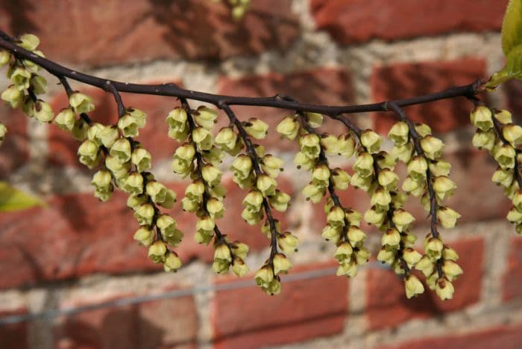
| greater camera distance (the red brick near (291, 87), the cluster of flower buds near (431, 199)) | red brick |
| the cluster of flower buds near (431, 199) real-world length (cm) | 8 |
